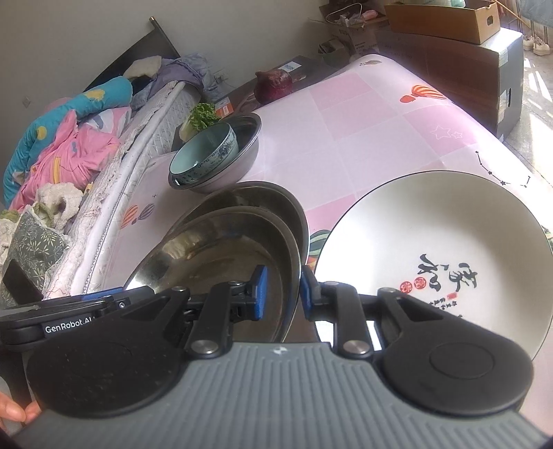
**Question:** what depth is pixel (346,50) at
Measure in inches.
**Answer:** 52.8 in

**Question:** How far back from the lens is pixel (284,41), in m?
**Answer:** 1.540 m

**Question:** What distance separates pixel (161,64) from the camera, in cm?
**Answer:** 143.1 cm

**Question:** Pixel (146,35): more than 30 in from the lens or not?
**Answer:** yes

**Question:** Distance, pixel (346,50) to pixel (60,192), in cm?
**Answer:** 162.0 cm

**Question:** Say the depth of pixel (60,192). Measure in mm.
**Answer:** 570 mm

